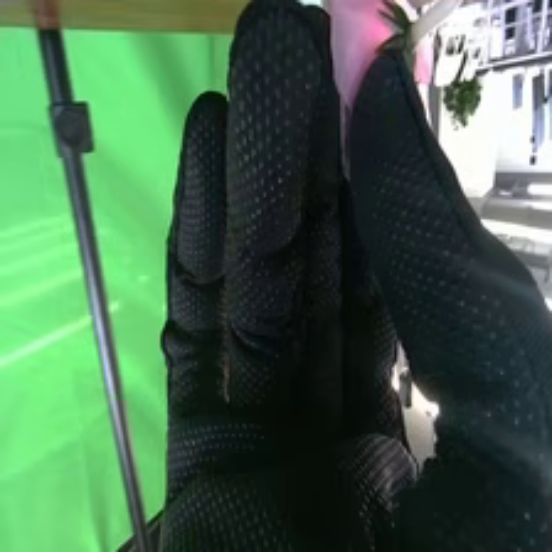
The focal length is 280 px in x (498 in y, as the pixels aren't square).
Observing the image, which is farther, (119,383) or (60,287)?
(60,287)

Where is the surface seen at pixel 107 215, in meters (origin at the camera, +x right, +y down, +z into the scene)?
(-0.602, -0.116, 0.971)

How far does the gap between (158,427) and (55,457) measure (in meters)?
0.350

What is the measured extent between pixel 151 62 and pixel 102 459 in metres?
0.863

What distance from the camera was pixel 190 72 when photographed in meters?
1.123

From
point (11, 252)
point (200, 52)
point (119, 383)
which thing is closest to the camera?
point (119, 383)

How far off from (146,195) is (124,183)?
0.260 ft

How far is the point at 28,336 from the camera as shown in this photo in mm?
875

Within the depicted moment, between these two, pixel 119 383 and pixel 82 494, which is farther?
pixel 82 494

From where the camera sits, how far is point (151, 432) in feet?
3.841

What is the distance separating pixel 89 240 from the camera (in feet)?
1.050

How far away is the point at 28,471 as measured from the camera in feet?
2.976

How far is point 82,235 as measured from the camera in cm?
31.4

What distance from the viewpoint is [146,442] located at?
1163 millimetres

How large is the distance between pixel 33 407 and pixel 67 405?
0.091 m

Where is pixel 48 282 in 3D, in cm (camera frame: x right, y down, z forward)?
(-74.7, 1.5, 89.3)

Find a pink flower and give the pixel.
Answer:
(358, 40)

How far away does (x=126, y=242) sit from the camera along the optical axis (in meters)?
1.025
